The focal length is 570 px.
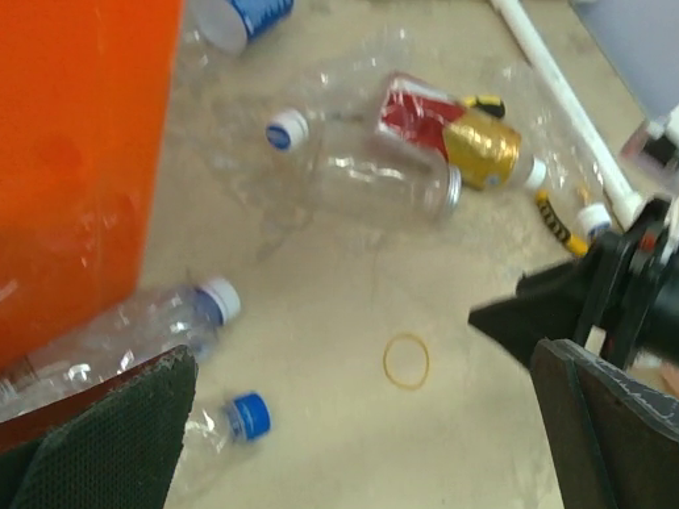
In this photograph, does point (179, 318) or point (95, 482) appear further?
point (179, 318)

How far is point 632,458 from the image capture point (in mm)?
86

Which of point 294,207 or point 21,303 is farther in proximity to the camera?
point 294,207

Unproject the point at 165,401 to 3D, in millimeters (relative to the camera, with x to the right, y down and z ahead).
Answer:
(-38, 32, 129)

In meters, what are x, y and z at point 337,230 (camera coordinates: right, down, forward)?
(0.000, -0.021, 0.500)

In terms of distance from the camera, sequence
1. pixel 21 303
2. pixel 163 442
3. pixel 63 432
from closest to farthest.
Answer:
1. pixel 63 432
2. pixel 163 442
3. pixel 21 303

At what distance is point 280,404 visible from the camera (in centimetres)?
42.0

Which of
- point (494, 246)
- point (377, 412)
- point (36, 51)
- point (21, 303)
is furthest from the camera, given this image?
point (494, 246)

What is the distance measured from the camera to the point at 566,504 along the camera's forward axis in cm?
12.0

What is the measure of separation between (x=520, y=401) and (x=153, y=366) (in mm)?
414

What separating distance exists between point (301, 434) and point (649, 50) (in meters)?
0.720

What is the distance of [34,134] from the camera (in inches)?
8.40

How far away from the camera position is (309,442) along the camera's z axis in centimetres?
41.4

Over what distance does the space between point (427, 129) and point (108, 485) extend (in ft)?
1.457

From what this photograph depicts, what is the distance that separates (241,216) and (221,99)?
120 millimetres

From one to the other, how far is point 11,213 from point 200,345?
180 mm

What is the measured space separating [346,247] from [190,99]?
19.1 cm

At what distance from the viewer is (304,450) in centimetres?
41.0

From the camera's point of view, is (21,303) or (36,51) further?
(21,303)

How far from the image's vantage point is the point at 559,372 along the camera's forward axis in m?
0.123

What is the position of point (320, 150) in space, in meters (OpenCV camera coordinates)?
(-0.014, -0.086, 0.476)

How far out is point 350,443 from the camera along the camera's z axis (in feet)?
1.384

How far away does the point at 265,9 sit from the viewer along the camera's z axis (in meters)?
0.524
